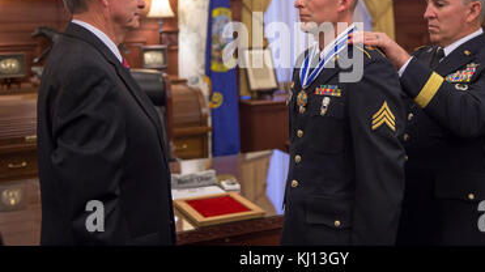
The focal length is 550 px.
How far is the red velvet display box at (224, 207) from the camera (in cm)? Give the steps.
Edges: (180, 215), (255, 204)
Actual size ≈ 32.8 cm
Apparent size = √((255 − 180)² + (215 − 204)²) = 76 px
Depth = focal length × actual size ÷ apparent size = 550 × 32.8 ÷ 76 = 237.4 cm
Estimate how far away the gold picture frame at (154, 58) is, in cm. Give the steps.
Edges: (141, 57), (167, 57)
Actual size ≈ 24.5 cm
Apparent size = 167 − 141 = 26 px
Depth = focal length × actual size ÷ apparent size = 550 × 24.5 ÷ 26 = 518.3 cm
